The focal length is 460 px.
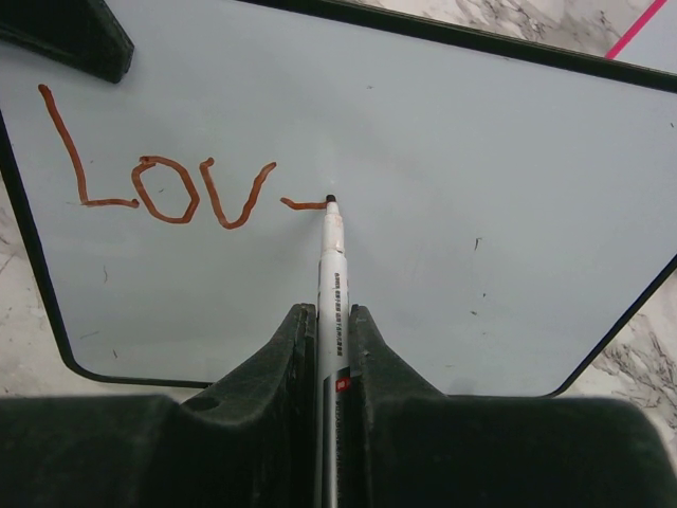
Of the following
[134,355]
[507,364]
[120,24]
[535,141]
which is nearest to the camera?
[120,24]

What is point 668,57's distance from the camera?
0.316 m

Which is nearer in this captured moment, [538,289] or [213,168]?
[213,168]

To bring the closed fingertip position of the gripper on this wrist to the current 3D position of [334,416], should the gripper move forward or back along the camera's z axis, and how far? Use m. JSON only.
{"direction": "back", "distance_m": 0.037}

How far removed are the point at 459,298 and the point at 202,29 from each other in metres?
0.162

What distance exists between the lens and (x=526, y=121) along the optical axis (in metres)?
0.167

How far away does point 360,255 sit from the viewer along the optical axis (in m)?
0.206

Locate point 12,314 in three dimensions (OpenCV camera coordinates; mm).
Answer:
(-194, 36, 275)

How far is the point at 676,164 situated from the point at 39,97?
0.787 feet

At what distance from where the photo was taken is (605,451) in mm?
30

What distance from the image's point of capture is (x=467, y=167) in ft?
0.585

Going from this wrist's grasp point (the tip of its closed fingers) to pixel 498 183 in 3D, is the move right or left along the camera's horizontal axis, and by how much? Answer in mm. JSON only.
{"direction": "right", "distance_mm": 66}

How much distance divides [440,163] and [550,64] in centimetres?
5.0

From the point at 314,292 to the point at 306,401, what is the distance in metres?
0.117

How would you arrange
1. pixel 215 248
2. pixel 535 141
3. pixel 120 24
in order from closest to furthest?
1. pixel 120 24
2. pixel 535 141
3. pixel 215 248

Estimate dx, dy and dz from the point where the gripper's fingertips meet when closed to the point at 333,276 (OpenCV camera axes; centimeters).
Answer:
(-0.1, -1.3, 0.0)

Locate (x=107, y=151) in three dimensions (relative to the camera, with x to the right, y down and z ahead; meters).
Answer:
(-0.084, -0.037, 0.169)

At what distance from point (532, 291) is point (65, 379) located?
0.881 feet

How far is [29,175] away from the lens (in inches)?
6.84

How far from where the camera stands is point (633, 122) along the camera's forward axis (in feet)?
0.552

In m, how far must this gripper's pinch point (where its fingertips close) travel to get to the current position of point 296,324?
0.030

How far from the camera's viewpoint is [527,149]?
17.4 centimetres

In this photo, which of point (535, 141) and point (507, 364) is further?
point (507, 364)

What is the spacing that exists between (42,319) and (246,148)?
0.641ft

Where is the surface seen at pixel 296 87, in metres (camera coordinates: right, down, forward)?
(-0.014, -0.056, 0.155)

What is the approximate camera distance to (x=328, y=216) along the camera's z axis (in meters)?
0.173

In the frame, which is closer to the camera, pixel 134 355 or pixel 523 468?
pixel 523 468
